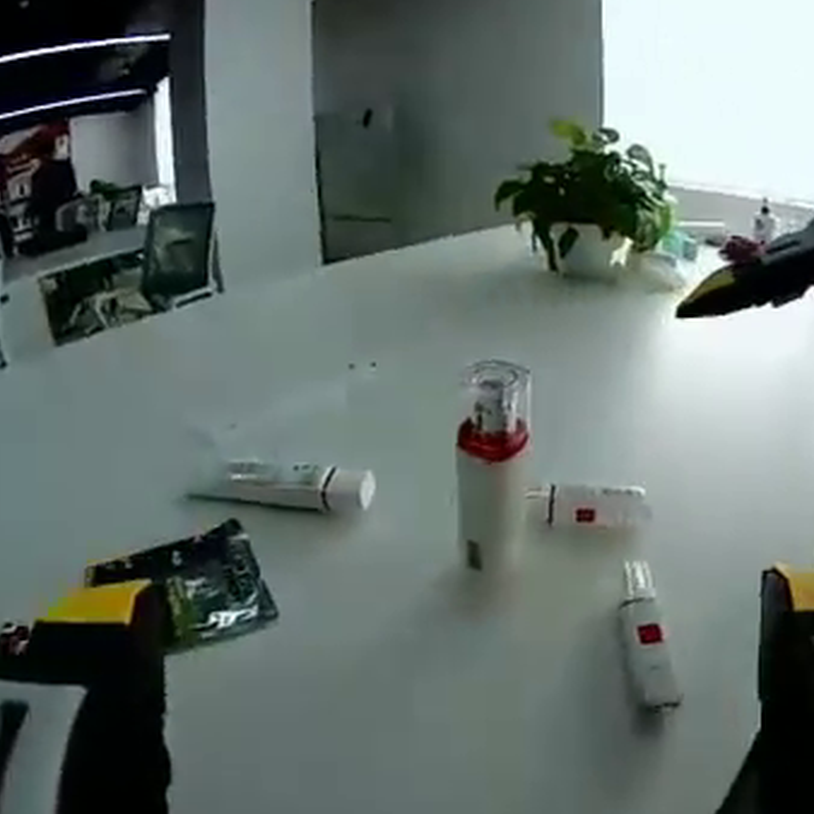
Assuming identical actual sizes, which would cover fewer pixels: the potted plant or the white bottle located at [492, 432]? the potted plant
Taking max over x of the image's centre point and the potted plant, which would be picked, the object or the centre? the object
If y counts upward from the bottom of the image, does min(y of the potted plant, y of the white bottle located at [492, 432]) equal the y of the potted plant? no
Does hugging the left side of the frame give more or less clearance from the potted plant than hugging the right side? more
